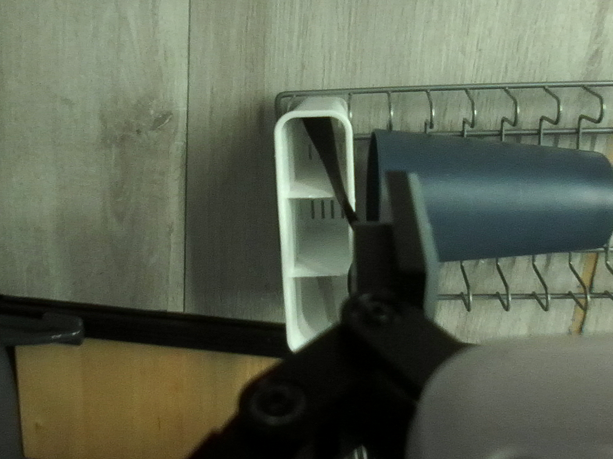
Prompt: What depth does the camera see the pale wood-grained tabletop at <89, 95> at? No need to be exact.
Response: ~471 mm.

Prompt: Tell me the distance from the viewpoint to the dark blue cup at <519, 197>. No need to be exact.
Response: ~367 mm.

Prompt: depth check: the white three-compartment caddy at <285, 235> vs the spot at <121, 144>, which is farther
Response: The spot at <121, 144>.

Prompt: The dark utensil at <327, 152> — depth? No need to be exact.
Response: ~378 mm.

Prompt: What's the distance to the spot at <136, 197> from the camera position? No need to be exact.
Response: ~495 mm.

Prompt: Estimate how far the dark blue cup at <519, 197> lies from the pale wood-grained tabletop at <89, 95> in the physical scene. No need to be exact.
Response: ~317 mm.

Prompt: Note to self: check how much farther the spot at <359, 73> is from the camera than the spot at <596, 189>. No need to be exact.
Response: ~72 mm.

